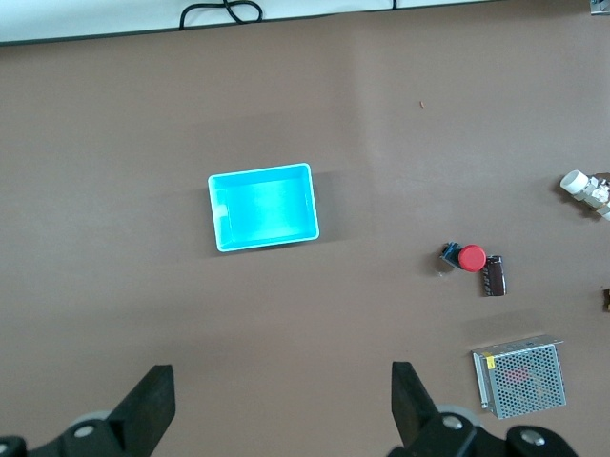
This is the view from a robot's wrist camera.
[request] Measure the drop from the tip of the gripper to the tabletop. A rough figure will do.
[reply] 0.42 meters.
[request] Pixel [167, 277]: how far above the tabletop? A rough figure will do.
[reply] 0.00 meters.
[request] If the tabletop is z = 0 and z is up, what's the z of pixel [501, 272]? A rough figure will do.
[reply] 0.02 meters.
